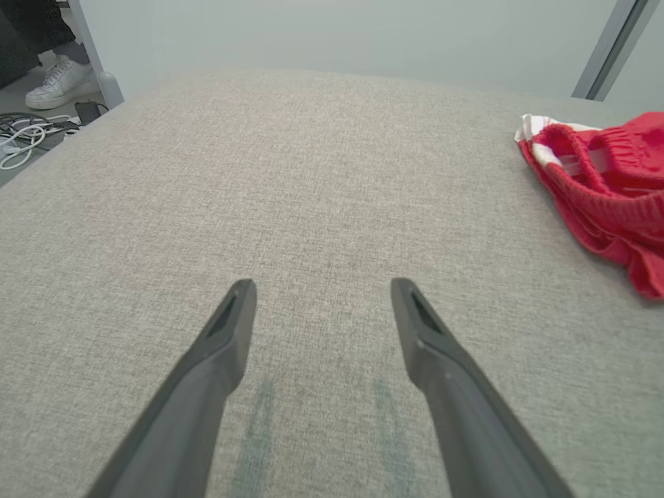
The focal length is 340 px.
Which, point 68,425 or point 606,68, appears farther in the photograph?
point 606,68

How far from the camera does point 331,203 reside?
0.684ft

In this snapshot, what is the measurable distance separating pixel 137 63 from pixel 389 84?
25.18 inches

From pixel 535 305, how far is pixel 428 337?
111mm

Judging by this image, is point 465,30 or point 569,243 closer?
point 569,243

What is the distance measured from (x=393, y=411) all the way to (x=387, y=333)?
0.109ft

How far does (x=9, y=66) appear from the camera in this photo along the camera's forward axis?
1224mm

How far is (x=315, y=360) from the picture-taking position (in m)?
0.143

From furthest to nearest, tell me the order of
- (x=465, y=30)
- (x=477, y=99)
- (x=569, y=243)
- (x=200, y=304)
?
(x=465, y=30) > (x=477, y=99) > (x=569, y=243) > (x=200, y=304)

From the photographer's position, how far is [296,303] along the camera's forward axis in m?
0.161

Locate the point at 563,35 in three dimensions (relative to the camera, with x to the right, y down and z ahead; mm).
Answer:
(397, -367, 576)

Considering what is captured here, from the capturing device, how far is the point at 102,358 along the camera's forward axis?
0.145 meters

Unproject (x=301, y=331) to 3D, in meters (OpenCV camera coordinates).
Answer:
(-0.014, 0.037, 0.152)

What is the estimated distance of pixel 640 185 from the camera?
173 millimetres

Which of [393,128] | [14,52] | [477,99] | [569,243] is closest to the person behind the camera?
[569,243]

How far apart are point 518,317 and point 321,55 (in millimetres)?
655

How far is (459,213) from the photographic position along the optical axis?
0.665 feet

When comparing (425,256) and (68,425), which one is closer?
(68,425)

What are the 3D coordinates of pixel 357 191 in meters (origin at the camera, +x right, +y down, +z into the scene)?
(0.016, -0.036, 0.216)

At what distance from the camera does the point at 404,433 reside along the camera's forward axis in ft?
0.412

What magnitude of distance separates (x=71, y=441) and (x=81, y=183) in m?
0.177

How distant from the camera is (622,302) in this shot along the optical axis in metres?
0.161

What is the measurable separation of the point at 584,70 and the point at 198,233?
0.744 meters
